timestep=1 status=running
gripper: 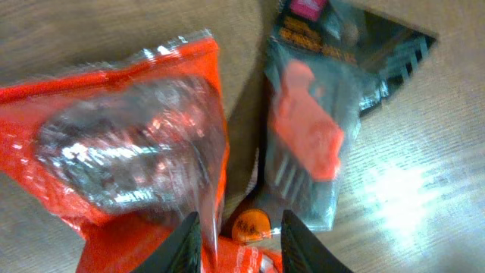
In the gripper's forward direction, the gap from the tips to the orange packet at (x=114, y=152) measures 0.8 in.
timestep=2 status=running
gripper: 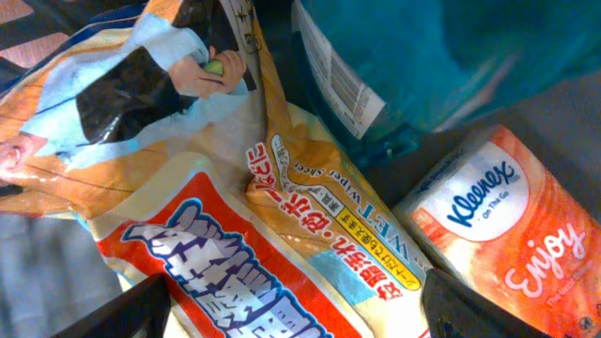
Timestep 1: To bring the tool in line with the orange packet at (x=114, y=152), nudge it left.
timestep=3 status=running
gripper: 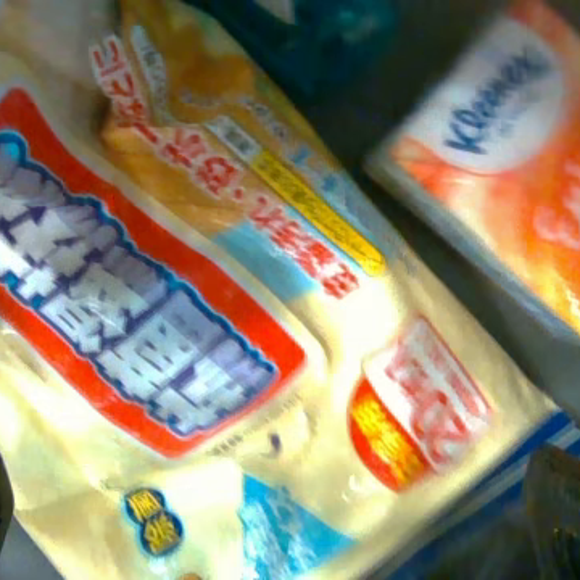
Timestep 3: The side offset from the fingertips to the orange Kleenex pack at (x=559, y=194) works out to 2.6 in right.
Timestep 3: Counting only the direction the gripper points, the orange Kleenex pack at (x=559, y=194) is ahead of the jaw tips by 1.7 in.
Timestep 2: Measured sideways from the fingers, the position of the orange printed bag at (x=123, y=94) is 1.5 in left.
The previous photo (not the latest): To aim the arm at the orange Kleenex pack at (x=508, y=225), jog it 2.8 in right and 0.4 in up.
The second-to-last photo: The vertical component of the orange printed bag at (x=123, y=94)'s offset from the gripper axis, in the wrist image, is 2.3 in up.
